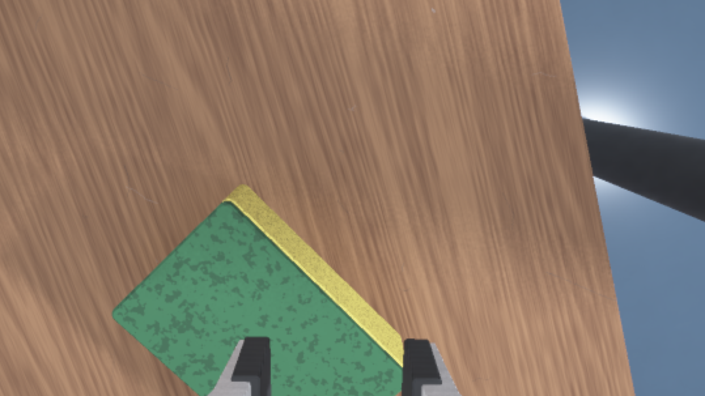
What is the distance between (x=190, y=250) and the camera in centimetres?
21.0

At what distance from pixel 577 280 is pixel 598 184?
2.636 feet

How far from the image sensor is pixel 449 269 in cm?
25.3

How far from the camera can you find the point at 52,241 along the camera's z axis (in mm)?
249

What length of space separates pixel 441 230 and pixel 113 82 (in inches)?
6.34

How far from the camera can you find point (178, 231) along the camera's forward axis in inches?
9.79

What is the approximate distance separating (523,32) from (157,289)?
0.608 ft

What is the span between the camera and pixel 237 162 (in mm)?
242

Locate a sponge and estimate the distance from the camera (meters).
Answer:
[272, 298], 0.214 meters

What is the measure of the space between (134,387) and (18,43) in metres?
0.17

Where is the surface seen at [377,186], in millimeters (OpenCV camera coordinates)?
(11, -5, 244)

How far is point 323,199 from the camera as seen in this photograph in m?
0.25

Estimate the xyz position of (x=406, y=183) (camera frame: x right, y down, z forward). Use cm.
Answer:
(2.4, -0.6, 24.4)

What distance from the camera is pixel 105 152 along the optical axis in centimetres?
24.0

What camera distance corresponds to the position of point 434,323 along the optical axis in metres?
0.26
